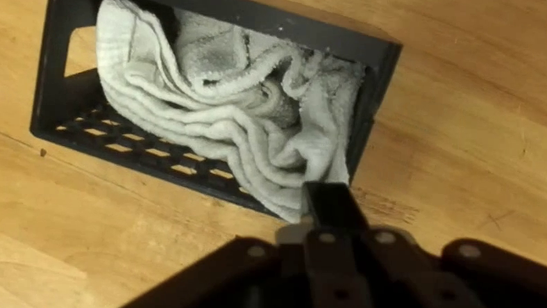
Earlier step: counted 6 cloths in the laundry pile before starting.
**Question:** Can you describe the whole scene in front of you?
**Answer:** A black plastic basket with holes in it sits on a light wooden surface, and a crumpled, pale grey or white cloth is bunched up inside it. Part of the cloth hangs over the basket's edge near my dark gripper, which reaches in from the bottom of the view.

**Question:** Find which of the perforated black box located at (246, 12) and the spot at (70, 259) lies farther from the camera.
**Answer:** The spot at (70, 259) lies farther out.

**Question:** Between the spot at (64, 3) and the spot at (415, 58), which is further from where the shot was taken?
**Answer:** Farther: the spot at (415, 58)

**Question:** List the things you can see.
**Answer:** Cloth, black basket, wooden surface, gripper

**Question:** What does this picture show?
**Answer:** It shows a rumpled, pale cloth in a black plastic basket on a wooden surface, with my gripper at the cloth's edge.

**Question:** i need the depth for the spot at (169, 190)
[centimeters]
**Answer:** 35.6 cm or so.

**Question:** the depth at the spot at (86, 254), in centimeters?
**Answer:** The spot at (86, 254) sits about 37.8 cm away.

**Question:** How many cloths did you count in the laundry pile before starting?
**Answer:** I counted 6 cloths in the laundry pile.

